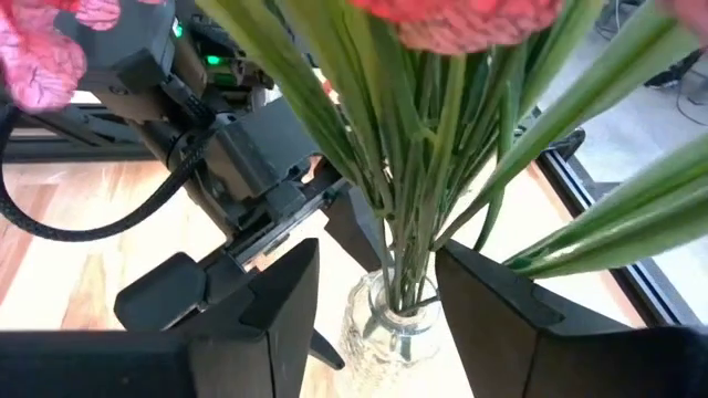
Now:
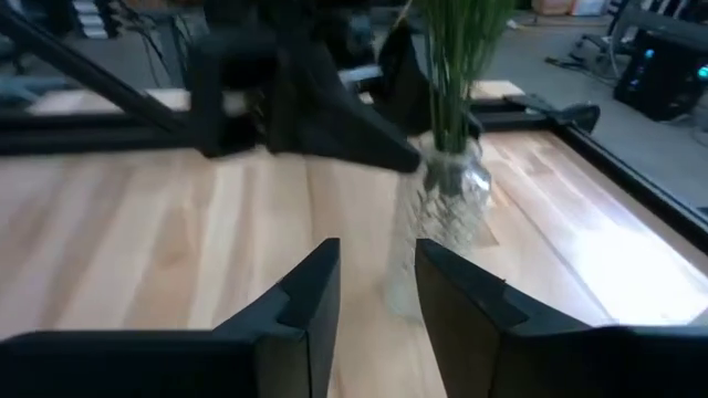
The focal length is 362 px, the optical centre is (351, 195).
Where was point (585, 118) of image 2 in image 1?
[566, 146]
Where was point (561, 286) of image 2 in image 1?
hidden
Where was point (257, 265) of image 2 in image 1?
hidden
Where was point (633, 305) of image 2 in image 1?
out of view
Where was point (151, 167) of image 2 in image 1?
[71, 187]
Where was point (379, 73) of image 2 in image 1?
[313, 180]
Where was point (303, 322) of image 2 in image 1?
on the gripper
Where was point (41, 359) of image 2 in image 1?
on the gripper
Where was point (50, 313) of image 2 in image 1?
out of view
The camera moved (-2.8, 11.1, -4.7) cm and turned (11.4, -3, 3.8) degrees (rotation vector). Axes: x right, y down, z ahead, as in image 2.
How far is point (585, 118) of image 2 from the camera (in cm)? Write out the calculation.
Same point in image 1: (566, 146)
Lens distortion: small
Corrected for the turn = (566, 146) rotated by (-11.4, 3, -3.8) degrees = (588, 203)
Disparity in y = 203 − 118 = 85 px
Pixels from centre = 203 − 195 = 8 px
Depth = (focal length × move down − pixels from centre × move ahead) ÷ disparity = (362 × 11.1 − 8 × (-4.7)) ÷ 85 = (4018.2 − (-37.6)) ÷ 85 = 4055.8 ÷ 85 = 47.7 cm
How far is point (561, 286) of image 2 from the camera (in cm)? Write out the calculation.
Same point in image 1: hidden, so can't triangulate
Estimated depth ≈ 29.4 cm
